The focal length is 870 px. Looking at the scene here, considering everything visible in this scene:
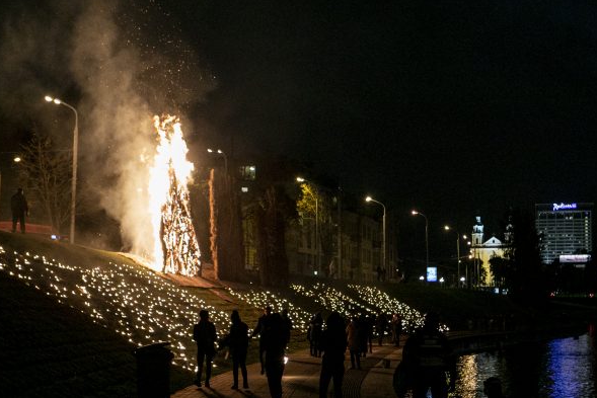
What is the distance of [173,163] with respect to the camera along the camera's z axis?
125ft

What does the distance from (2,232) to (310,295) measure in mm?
23531

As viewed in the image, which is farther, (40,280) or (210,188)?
(210,188)

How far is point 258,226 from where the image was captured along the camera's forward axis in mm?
44189

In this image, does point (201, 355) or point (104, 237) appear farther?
point (104, 237)

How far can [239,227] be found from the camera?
43.1 metres

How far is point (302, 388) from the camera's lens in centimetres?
2016

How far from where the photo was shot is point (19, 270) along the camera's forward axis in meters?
23.2

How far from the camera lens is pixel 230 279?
41846 mm

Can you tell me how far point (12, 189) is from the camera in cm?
6350

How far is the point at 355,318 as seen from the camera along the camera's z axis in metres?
28.1

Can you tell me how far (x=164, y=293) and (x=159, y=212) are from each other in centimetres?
686

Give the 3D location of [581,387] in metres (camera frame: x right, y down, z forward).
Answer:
(8.60, 5.73, 25.87)

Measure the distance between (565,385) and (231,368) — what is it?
10378 mm

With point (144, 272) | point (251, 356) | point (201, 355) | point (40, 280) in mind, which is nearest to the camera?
point (201, 355)

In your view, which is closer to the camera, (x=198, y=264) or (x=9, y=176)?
(x=198, y=264)

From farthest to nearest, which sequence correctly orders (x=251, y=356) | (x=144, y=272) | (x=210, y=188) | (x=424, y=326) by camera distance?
(x=210, y=188) > (x=144, y=272) > (x=251, y=356) > (x=424, y=326)

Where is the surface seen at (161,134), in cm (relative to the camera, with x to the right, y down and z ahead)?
(-601, -285, 3851)

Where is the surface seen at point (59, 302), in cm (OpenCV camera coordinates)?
(-627, 272, 2293)

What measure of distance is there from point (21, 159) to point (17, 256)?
36.4 m

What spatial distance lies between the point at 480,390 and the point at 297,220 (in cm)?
5248

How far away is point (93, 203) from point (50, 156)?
4200mm

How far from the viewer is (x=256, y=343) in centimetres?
3119
